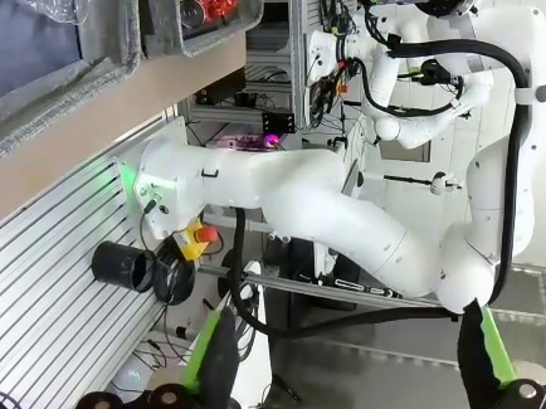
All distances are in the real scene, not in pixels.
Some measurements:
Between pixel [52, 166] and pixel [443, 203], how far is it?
3.59 meters.

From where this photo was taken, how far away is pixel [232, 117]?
2.16 meters.

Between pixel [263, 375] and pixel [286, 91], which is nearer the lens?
Pixel [263, 375].

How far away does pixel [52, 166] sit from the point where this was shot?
0.52 meters.

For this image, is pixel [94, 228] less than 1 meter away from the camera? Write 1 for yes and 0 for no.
1

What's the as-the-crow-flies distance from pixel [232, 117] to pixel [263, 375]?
1.21 meters.

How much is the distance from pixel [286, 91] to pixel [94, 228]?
1.82 meters.

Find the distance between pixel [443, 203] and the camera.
3.67 meters.

